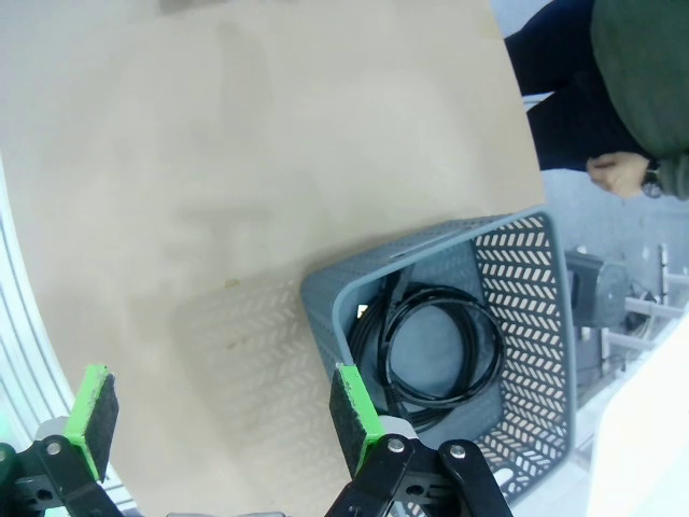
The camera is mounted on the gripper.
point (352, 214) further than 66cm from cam no
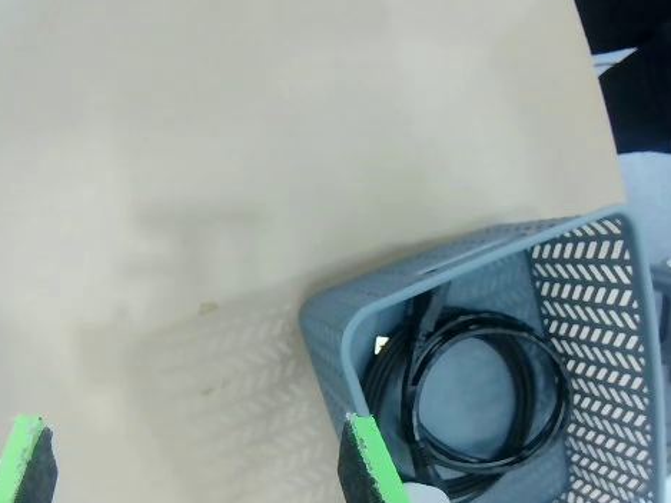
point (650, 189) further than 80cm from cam yes
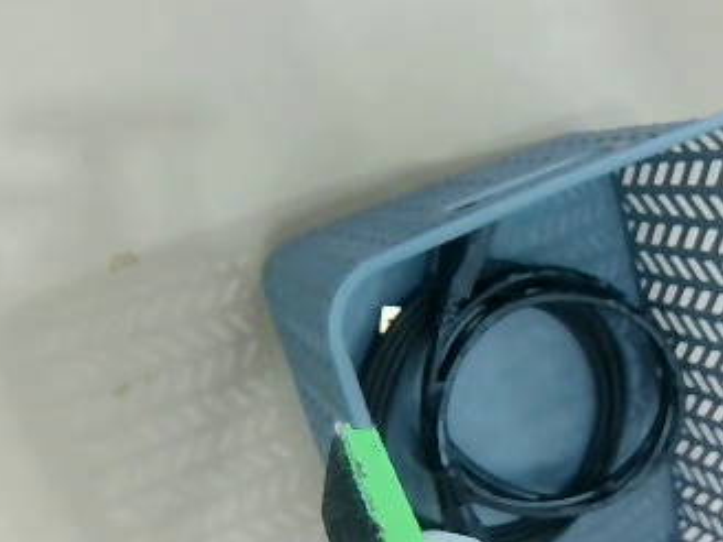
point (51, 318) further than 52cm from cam no
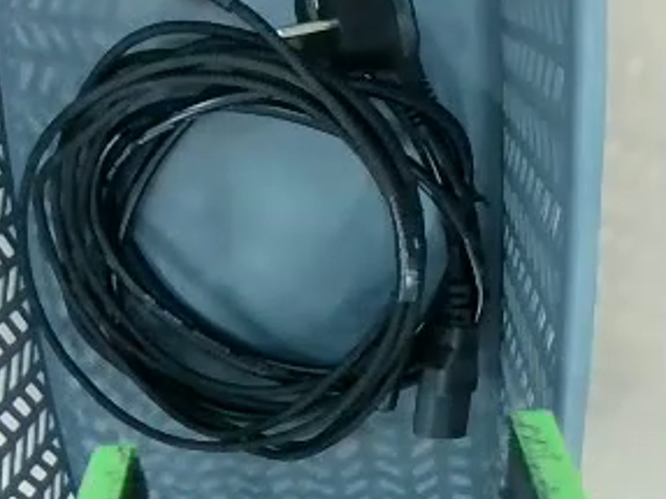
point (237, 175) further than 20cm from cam yes
